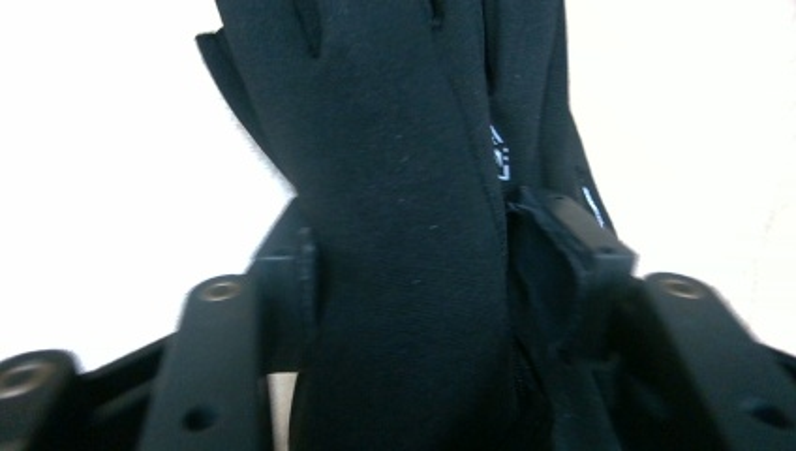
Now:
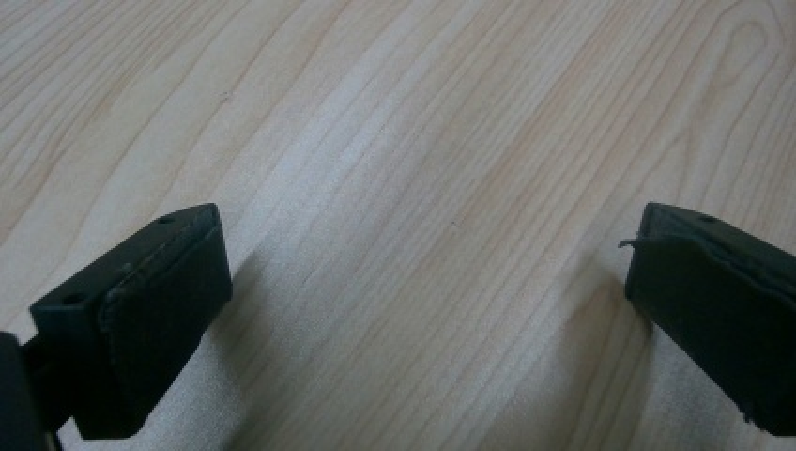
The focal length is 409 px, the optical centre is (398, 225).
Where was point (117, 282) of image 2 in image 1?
on the gripper
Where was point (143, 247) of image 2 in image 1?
on the gripper
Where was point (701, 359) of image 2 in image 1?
on the gripper
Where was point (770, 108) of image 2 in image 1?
out of view
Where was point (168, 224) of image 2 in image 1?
on the gripper
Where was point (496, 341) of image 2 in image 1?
out of view
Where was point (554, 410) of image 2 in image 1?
out of view
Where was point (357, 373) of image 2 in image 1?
out of view
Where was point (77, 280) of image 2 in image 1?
on the gripper
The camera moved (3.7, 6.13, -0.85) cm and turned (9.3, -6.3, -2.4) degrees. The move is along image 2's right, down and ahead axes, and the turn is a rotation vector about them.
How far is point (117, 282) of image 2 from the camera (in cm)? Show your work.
In image 1: it moves with the camera, so can't triangulate
Depth ≈ 5.6 cm
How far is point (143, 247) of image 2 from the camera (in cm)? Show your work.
In image 1: it moves with the camera, so can't triangulate
Depth ≈ 6.6 cm
